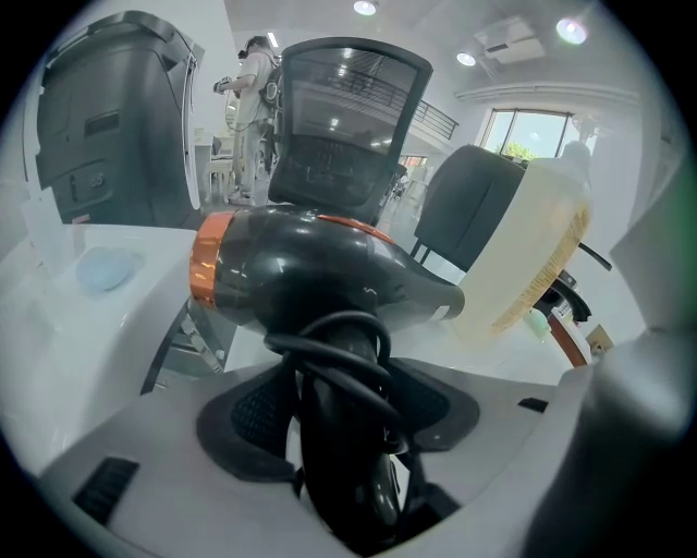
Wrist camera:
Is the separation between the spot at (430, 157) and the camera under 360 inches?
Answer:
Yep.
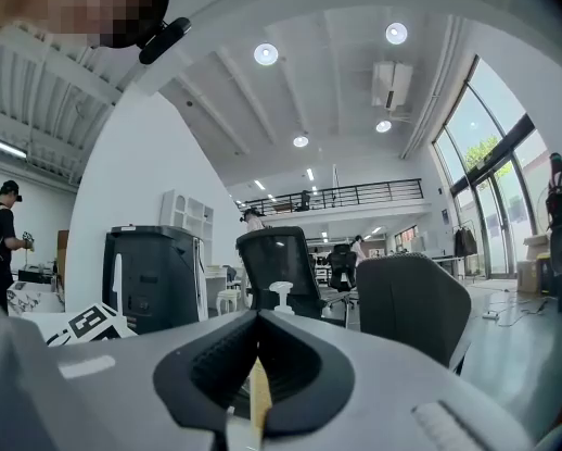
Is the separation between the spot at (401, 162) and the camera under 360 inches?
Answer:
Yep.
